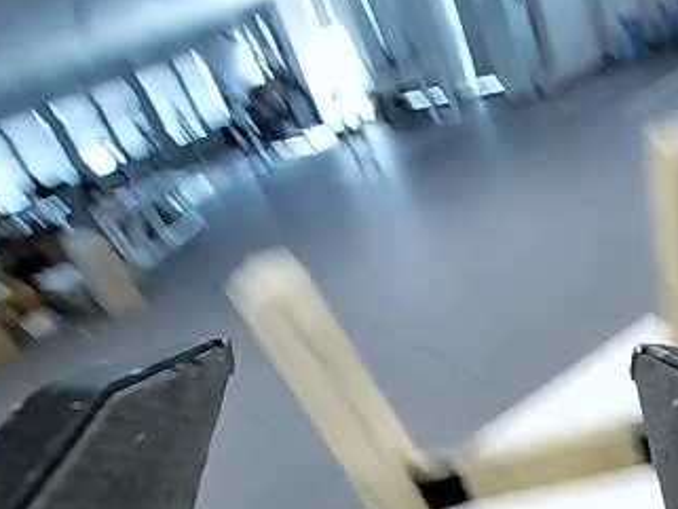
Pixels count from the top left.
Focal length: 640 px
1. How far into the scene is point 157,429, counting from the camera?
about 8.1 cm
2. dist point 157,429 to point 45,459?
about 1.7 cm
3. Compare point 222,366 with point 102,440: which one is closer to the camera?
point 102,440
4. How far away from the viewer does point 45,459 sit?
about 6.5 cm
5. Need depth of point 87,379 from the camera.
about 7.8 cm
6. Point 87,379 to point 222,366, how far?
about 2.6 cm
